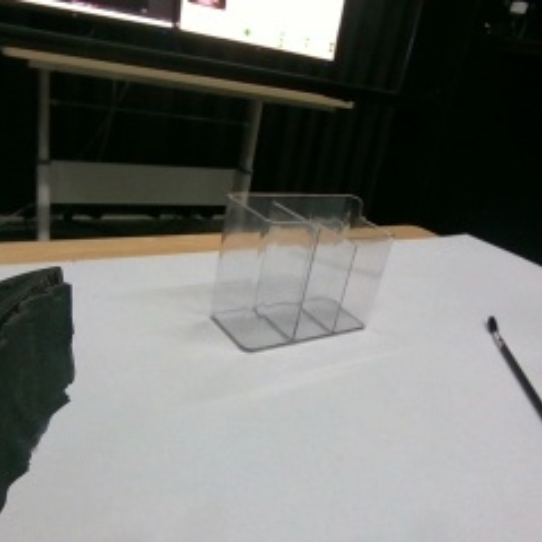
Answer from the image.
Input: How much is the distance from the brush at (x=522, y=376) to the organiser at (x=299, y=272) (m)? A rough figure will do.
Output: 0.20 meters
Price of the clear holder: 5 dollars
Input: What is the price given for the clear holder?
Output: The clear holder is priced at 5 dollars.
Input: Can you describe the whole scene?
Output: A white-covered table holds a transparent divided container in the middle, a slim dark tool at the right edge and a dark, rough-edged object at the left edge. Behind it, in a dim room, there is another table or stand with a light wooden-looking top. Part of a lit screen is visible at the top.
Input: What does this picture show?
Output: A clear plastic holder with compartments stands on a white surface, with a thin dark brush-like tool to the right and a dark, ragged-edged object to the left.
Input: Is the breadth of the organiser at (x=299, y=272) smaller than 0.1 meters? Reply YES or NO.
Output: NO
